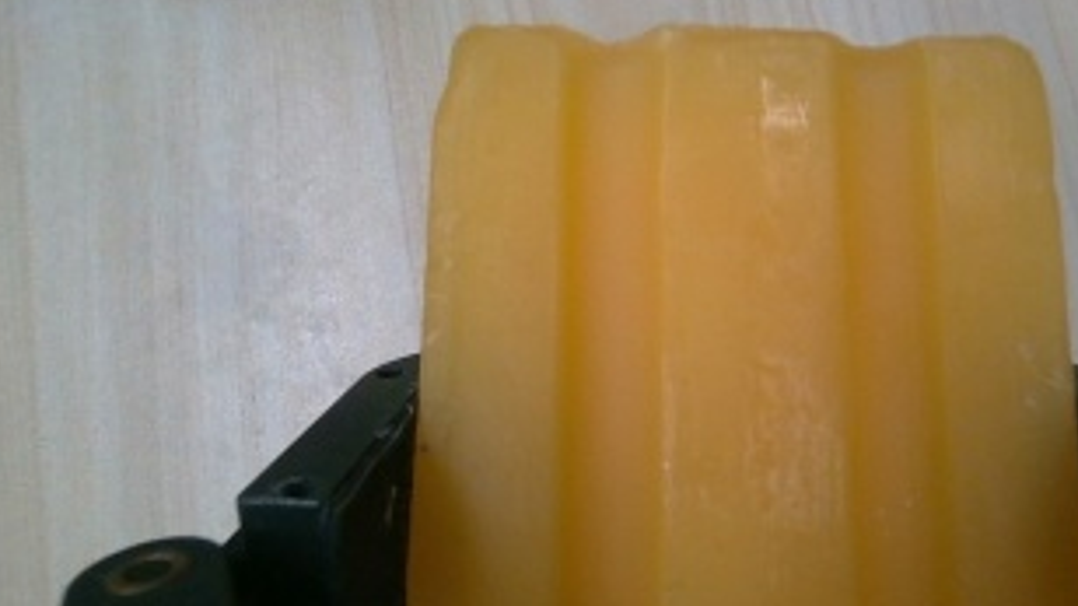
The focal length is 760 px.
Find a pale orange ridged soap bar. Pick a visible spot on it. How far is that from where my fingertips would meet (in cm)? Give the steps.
Where the fingertips would meet: at (717, 383), depth ≈ 11.2 cm
Pale orange ridged soap bar: at (747, 534), depth ≈ 7.0 cm
Ahead = object depth - fingertip depth = 7.0 - 11.2 = -4.2 cm
Right of the fingertips ≈ 0.0 cm
Down from the fingertips ≈ 1.1 cm
Distance = √(ahead² + right² + down²) = √((-4.2)² + 0.0² + 1.1²) = 4.3 cm
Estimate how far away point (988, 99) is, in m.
0.08
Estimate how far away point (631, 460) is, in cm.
7.3
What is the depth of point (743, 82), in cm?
7.8
